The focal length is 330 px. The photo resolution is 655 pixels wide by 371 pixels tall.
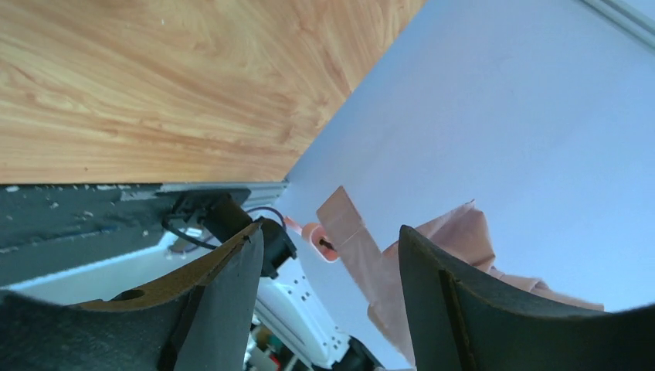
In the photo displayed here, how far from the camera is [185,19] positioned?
26.6 cm

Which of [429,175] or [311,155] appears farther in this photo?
[311,155]

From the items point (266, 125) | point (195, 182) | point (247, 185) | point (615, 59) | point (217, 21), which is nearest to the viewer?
point (217, 21)

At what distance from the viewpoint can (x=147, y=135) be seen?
1.057 feet

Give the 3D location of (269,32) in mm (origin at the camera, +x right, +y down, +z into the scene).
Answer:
(-69, -170, 363)

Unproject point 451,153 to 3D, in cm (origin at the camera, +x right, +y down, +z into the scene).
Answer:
(27.0, -8.1, 76.1)

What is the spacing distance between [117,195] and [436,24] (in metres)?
0.73

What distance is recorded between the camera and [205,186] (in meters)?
0.50

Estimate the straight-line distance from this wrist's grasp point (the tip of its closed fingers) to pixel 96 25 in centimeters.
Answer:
20.6

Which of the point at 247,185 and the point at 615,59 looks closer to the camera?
the point at 247,185

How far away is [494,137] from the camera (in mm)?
741

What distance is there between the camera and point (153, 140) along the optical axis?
0.33m

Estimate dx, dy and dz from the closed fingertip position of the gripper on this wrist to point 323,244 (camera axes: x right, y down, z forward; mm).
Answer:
(-11, 48, 244)

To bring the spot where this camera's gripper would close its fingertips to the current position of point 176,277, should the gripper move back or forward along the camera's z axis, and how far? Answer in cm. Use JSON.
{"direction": "back", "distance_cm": 6.4}

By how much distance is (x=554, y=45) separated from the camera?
0.71 meters

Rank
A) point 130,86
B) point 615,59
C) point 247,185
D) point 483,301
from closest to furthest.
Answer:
point 483,301, point 130,86, point 247,185, point 615,59

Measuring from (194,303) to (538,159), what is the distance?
2.667ft

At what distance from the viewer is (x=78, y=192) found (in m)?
0.30

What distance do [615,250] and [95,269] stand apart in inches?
36.78

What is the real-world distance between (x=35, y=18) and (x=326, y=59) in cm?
38.7

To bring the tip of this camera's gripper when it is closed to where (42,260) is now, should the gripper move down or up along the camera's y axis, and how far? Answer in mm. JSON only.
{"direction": "down", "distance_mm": 52}

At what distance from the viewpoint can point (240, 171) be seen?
55.8cm

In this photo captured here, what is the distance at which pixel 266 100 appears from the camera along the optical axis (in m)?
0.46

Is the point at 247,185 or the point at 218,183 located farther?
the point at 247,185

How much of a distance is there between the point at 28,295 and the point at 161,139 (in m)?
0.21

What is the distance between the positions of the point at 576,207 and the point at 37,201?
88.2cm

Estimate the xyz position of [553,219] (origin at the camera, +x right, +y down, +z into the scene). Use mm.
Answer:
(478, 66, 719)
